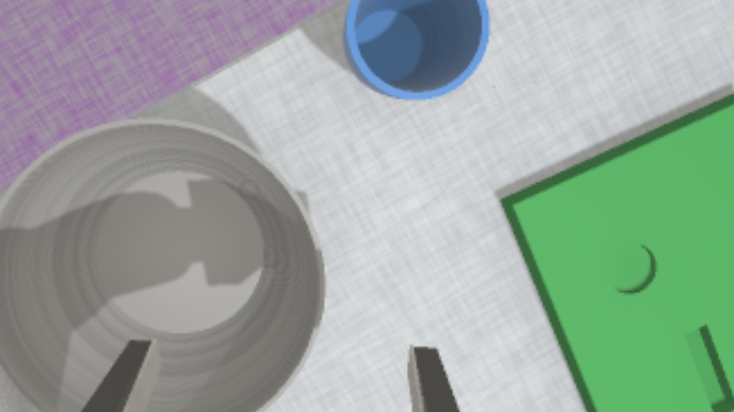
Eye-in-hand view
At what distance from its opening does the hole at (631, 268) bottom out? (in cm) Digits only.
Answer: 0.3
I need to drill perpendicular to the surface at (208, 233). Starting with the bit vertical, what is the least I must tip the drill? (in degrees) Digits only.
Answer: 0
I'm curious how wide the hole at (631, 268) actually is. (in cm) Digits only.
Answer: 2.2
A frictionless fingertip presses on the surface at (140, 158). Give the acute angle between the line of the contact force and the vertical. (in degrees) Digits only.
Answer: 59
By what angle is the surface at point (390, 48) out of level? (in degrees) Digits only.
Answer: 0
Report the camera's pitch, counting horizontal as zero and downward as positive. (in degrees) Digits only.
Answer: 76
